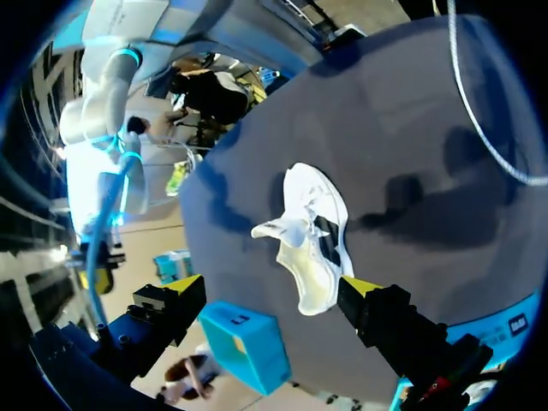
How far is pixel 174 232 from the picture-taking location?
2.149 meters

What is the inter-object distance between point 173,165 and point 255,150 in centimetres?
198.7

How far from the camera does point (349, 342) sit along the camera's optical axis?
325mm

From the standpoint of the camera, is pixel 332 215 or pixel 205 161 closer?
pixel 332 215

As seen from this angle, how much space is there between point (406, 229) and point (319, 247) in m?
0.161

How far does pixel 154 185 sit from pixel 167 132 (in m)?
0.701

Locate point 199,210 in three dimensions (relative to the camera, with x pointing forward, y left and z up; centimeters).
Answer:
(80.4, 33.9, -0.2)

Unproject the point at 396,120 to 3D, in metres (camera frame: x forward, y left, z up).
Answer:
(0.241, -0.223, 0.161)

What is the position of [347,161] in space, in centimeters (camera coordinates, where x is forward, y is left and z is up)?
(32.3, -14.6, 9.4)

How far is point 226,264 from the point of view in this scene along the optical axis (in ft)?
2.198

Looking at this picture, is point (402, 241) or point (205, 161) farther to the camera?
point (205, 161)

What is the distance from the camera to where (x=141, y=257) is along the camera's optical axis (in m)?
1.783

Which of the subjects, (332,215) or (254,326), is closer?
(332,215)

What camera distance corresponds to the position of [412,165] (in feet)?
0.769

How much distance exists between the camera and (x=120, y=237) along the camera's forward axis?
1.586m

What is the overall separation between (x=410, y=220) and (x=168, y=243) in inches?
97.24

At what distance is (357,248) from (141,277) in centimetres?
245.3

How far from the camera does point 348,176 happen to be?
32.5 cm

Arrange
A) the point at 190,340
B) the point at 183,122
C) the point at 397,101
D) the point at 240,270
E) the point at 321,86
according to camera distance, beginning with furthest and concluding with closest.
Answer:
the point at 190,340 > the point at 183,122 > the point at 240,270 > the point at 321,86 > the point at 397,101

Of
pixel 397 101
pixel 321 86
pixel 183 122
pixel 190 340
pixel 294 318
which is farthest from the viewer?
pixel 190 340

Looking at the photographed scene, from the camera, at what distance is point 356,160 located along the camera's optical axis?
0.309 meters

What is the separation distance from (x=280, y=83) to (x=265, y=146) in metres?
0.785

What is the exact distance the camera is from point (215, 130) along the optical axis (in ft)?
6.463
